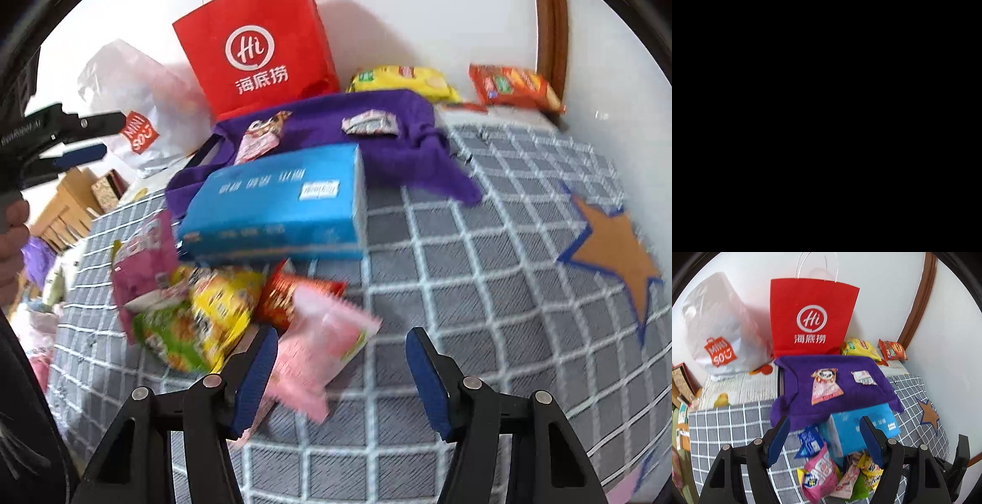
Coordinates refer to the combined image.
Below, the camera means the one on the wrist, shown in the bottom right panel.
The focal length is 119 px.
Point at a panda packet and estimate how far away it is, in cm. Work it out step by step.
Pixel: (825, 386)
Opposite edges: (819, 369), (828, 400)
Apparent size = sqrt((828 - 819)^2 + (400 - 369)^2) = 32 px
Physical size: about 8.5 cm
Distance from the camera = focal length * physical size / apparent size = 119 * 8.5 / 32 = 31.6 cm
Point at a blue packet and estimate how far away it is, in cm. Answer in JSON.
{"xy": [809, 442], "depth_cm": 22.4}
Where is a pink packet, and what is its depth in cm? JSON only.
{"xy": [821, 471], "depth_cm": 14.7}
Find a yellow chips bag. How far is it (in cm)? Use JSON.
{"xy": [858, 347], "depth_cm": 44.4}
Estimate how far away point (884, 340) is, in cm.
58.5
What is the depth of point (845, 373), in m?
0.387
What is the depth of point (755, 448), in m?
0.061
